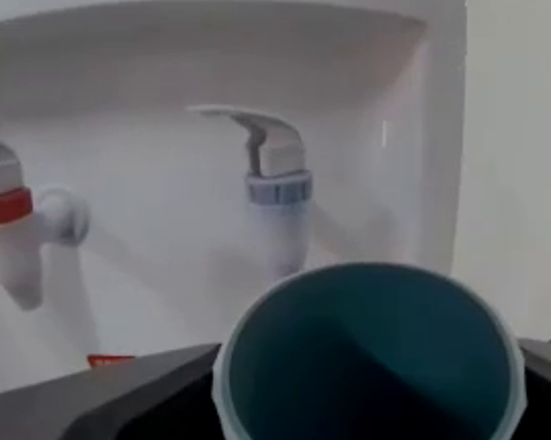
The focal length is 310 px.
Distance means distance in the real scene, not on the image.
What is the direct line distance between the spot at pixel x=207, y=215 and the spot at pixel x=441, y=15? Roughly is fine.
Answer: That's roughly 0.15 meters.
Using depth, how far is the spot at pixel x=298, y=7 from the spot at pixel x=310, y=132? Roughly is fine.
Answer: The distance is about 0.06 meters.
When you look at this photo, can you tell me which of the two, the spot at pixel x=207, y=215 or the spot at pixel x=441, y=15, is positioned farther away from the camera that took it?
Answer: That's the spot at pixel x=207, y=215.
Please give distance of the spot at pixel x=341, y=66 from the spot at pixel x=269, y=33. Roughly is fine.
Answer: Around 0.04 meters, point to point.
